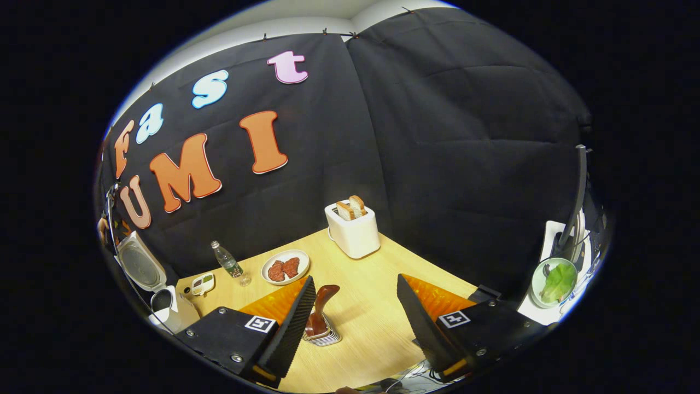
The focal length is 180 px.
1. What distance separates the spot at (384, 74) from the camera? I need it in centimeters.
Roughly 60.8 centimeters
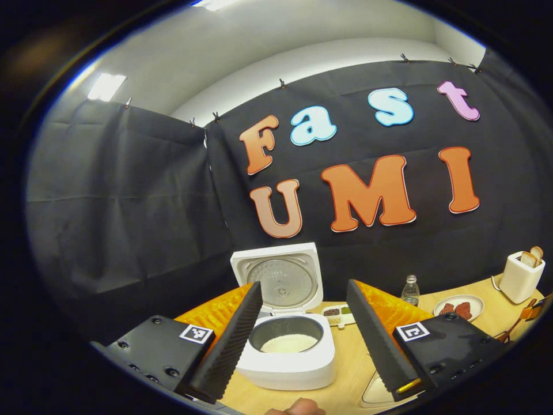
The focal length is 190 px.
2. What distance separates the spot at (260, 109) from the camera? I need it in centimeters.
Roughly 101.6 centimeters
